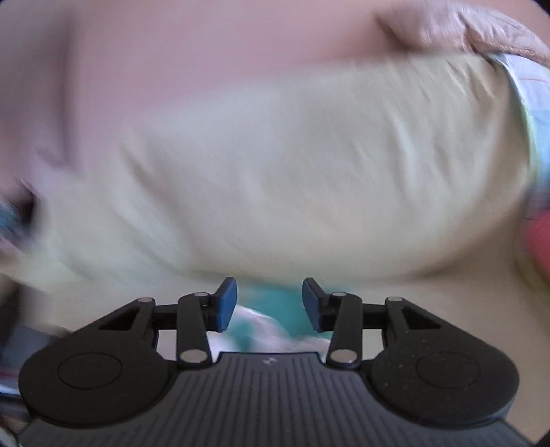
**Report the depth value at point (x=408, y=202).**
approximately 387 mm

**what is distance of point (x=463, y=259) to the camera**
approximately 351 mm

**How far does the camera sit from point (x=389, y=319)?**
approximately 79 mm

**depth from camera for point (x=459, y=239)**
approximately 350 mm

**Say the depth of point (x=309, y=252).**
approximately 482 mm

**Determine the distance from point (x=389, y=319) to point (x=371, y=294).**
approximately 392 mm

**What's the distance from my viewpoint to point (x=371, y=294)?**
approximately 436 mm

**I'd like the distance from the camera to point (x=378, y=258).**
approximately 422 mm

